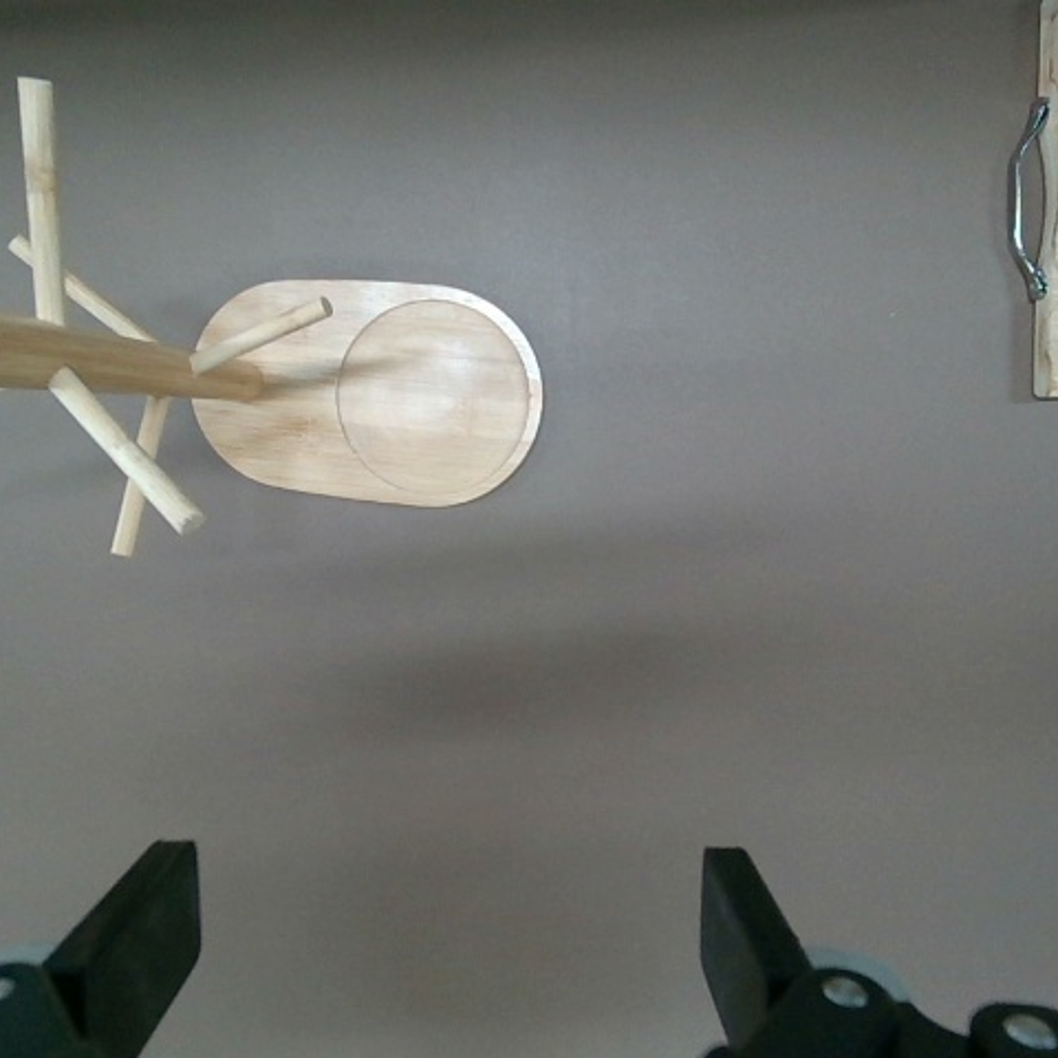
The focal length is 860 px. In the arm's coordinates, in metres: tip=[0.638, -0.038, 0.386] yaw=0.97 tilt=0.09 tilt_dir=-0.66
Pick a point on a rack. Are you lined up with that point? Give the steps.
Rack: pixel (393, 391)
Spot straight below the gripper: (494, 528)
Error right in the image ≈ -0.061 m
Error up in the image ≈ 0.088 m
Image right, in the arm's axes = (cos(yaw), sin(yaw)) = (cos(0.97), sin(0.97)) = (0.565, 0.825)
Image up, in the arm's axes = (-sin(yaw), cos(yaw)) = (-0.825, 0.565)
Move = error right × image right + error up × image up = -0.061 × (0.565, 0.825) + 0.088 × (-0.825, 0.565) = (-0.107, -0.001) m
Goal = tip + move = (0.638, -0.038) + (-0.107, -0.001) = (0.531, -0.039) m
Length of the move = √((-0.107)² + (-0.001)²) = 0.107 m
Lined up (within 0.02 m)? 0.107 ≥ 0.02, so no
